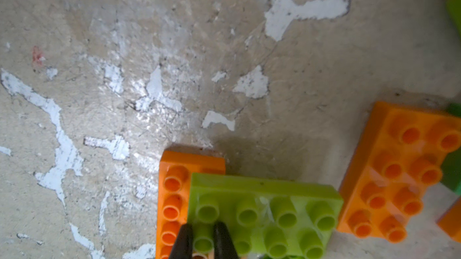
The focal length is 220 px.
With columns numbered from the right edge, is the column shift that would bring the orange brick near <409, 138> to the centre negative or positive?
positive
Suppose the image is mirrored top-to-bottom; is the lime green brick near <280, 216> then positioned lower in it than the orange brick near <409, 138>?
no
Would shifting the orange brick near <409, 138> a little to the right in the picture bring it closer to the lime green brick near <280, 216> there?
no
